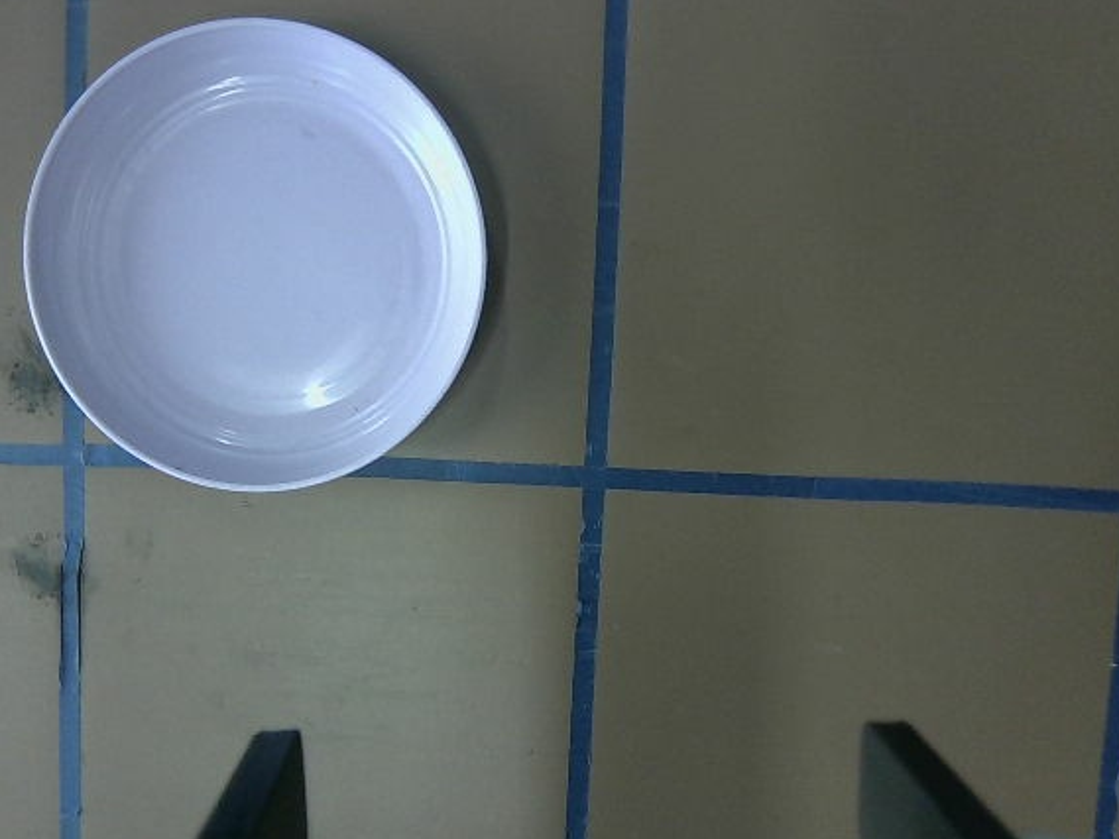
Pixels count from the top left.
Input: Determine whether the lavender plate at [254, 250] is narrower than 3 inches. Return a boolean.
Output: False
